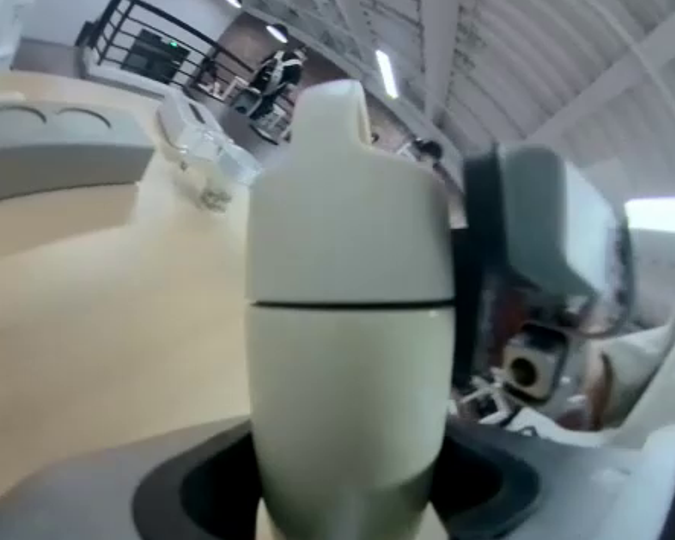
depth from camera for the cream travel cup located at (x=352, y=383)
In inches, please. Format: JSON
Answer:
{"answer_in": 2}
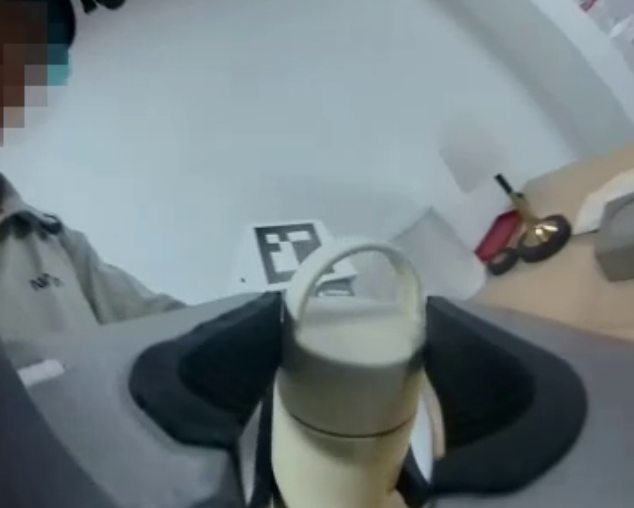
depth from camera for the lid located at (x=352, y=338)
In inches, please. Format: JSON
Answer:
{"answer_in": 4}
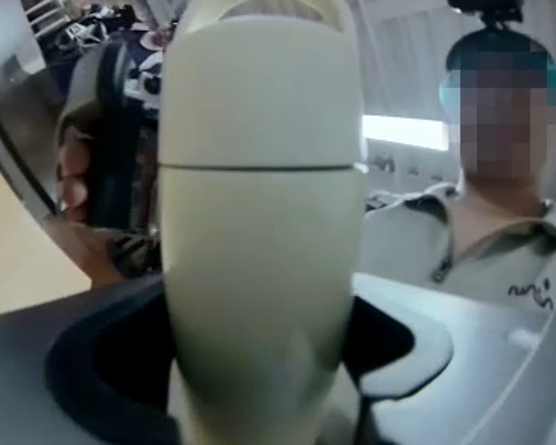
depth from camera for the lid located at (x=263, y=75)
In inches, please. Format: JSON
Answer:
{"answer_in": 2}
